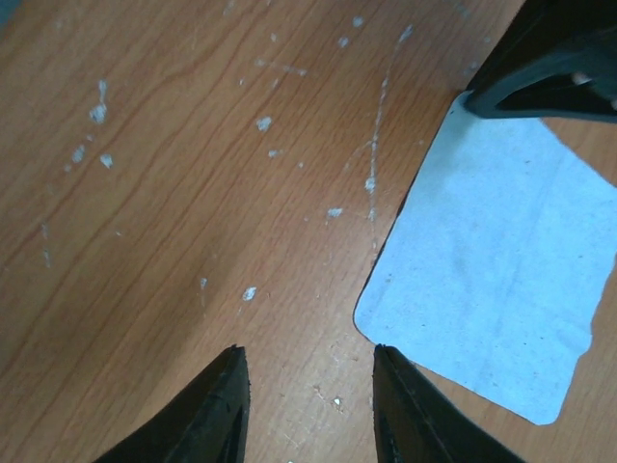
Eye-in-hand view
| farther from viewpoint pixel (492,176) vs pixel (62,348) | Pixel (492,176). |
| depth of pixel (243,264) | 5.8 inches. |
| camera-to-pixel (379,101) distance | 6.6 inches. |
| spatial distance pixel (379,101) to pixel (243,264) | 3.7 inches. |
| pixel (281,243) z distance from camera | 6.0 inches. |
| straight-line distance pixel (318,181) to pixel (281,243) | 1.2 inches. |
